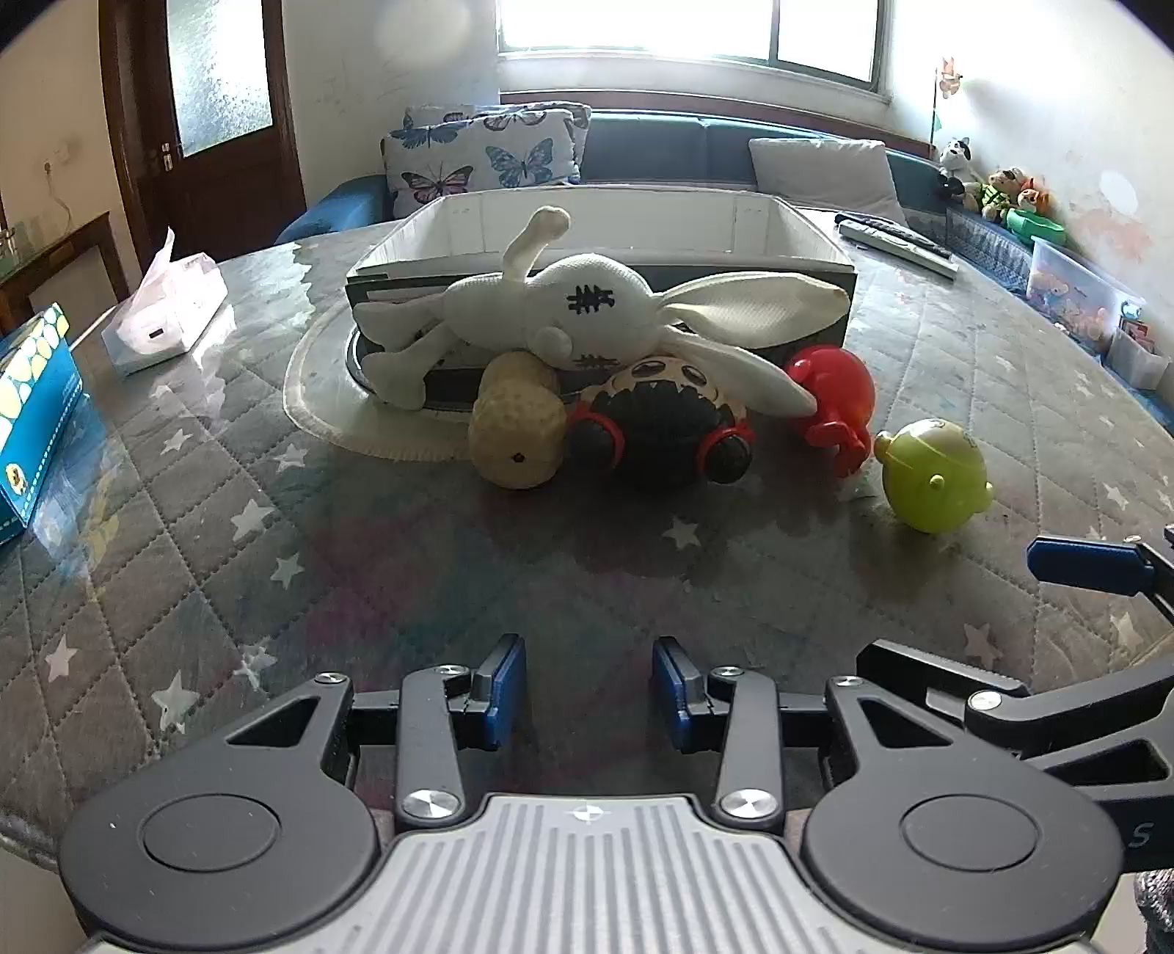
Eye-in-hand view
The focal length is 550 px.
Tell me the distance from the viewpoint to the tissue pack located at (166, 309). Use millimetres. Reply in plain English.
The distance between the lens and the tissue pack located at (166, 309) is 321 millimetres.

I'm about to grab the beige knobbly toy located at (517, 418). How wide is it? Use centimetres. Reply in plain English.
The real-world width of the beige knobbly toy located at (517, 418) is close to 3.7 centimetres.

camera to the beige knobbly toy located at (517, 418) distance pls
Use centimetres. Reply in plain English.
The distance from the camera to the beige knobbly toy located at (517, 418) is 20.0 centimetres.

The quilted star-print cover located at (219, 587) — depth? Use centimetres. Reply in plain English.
From the viewpoint of this photo, the quilted star-print cover located at (219, 587) is 19.1 centimetres away.

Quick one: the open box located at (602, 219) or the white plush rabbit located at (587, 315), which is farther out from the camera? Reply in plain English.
Seen from the camera, of the white plush rabbit located at (587, 315) and the open box located at (602, 219) the further one is the open box.

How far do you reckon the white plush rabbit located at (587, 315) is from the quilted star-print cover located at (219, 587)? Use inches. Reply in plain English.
The white plush rabbit located at (587, 315) and the quilted star-print cover located at (219, 587) sit about 7.5 inches from each other.

